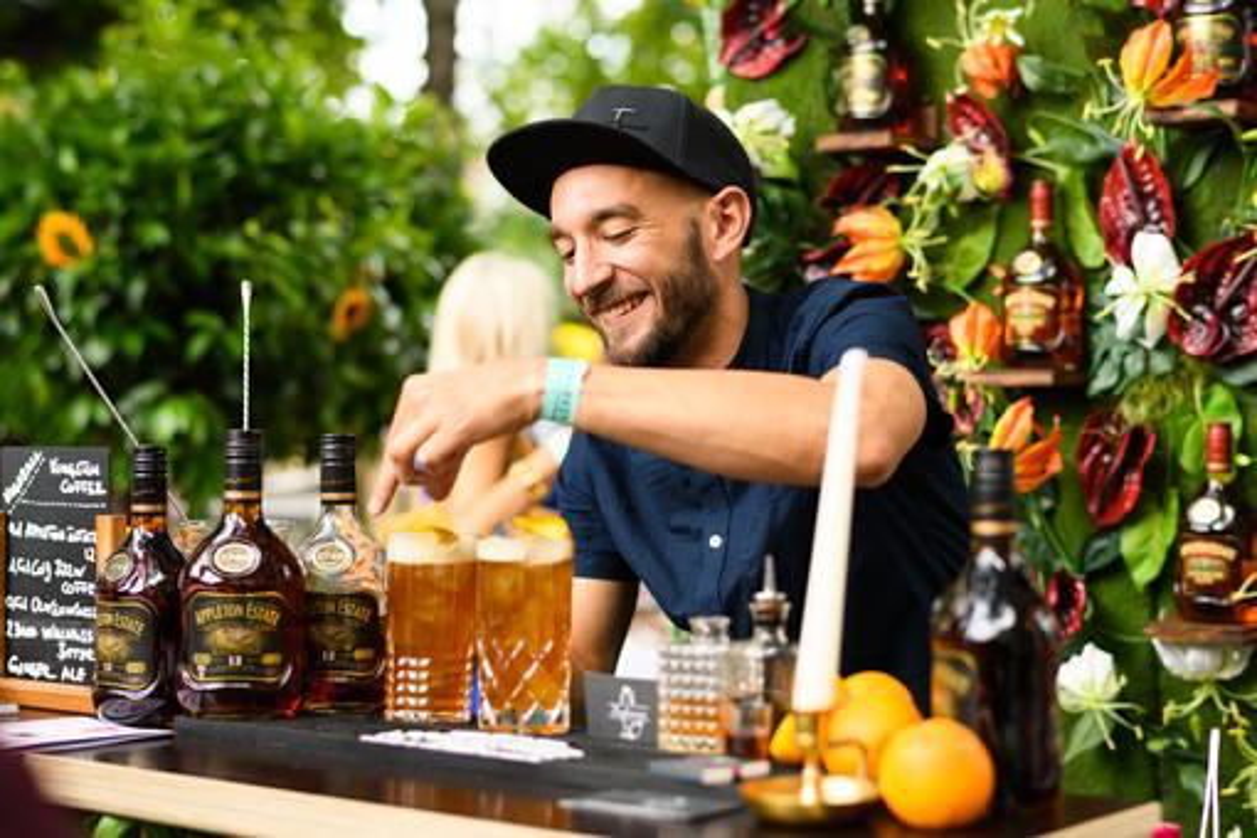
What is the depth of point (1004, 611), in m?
1.657
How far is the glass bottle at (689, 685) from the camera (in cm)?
182.2
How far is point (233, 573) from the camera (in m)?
2.123
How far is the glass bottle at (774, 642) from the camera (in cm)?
179.1
